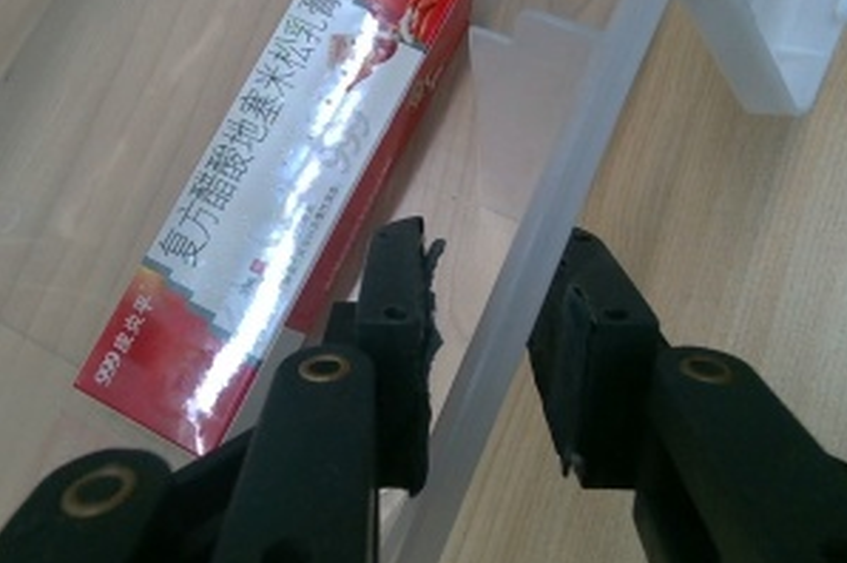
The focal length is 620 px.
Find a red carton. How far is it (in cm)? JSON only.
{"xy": [223, 299], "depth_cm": 16.1}
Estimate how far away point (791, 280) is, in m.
0.167
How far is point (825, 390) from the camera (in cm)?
16.0
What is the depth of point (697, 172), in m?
0.175
